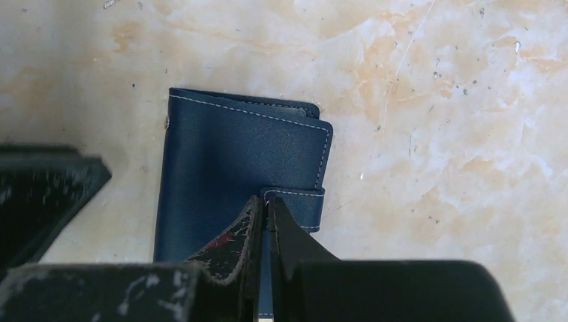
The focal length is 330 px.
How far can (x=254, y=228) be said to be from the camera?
0.109 m

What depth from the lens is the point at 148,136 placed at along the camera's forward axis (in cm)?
15.5

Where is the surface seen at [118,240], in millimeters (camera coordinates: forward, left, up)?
(161, 83, -40)

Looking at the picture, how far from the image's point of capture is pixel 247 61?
157 millimetres

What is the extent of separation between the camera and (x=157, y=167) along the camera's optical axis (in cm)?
15.8

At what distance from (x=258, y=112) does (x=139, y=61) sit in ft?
0.197

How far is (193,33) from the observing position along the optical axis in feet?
0.494

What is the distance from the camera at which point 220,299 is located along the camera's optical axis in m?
0.045

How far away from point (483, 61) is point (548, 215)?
4.36 inches

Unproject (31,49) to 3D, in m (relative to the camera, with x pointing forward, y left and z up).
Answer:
(0.139, 0.112, 0.049)

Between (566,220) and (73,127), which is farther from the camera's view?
(566,220)

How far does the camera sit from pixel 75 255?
158 millimetres

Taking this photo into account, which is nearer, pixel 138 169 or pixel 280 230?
pixel 280 230

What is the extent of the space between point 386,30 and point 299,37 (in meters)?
0.046

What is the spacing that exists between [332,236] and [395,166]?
2.09 inches

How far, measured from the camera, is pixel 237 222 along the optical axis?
11.1cm

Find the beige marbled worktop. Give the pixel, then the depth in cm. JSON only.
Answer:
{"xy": [446, 88], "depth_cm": 18.0}

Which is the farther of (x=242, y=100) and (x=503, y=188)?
(x=503, y=188)
